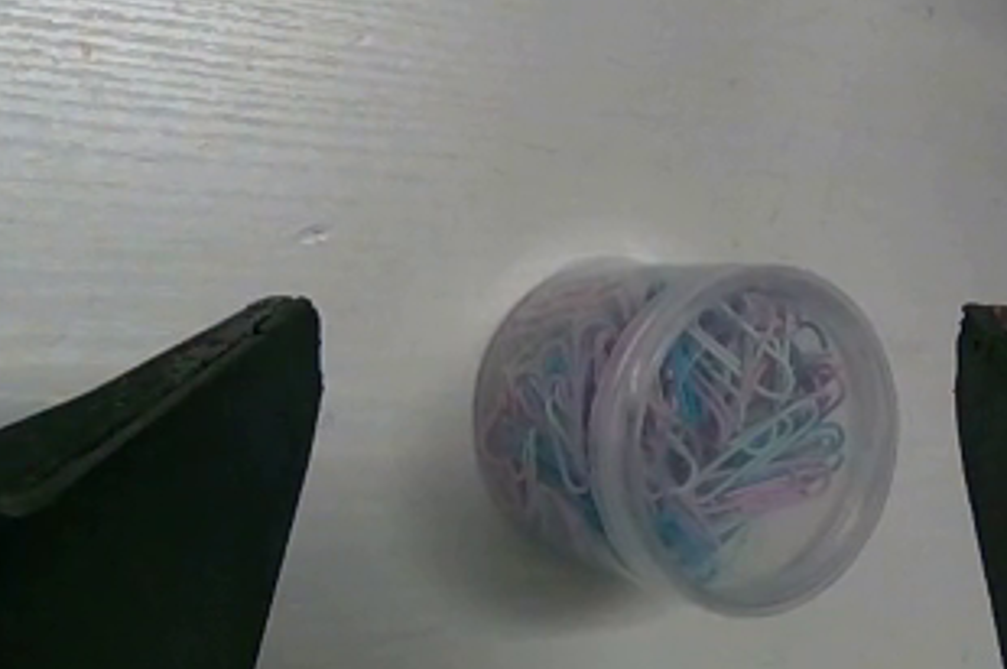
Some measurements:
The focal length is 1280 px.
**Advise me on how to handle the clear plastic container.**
Grip its sides gently, keep it upright

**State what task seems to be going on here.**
Probably picking up a container

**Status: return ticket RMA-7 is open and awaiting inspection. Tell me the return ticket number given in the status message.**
The return ticket number is RMA-7.

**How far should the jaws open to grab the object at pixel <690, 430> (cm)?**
5.4 cm

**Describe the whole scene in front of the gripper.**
A clear round plastic container filled with pastel paper clips sits on a pale, wood-grained surface. Dark gripper fingers are visible at the left and right edges of the view. The rest of the surface around the container looks empty.

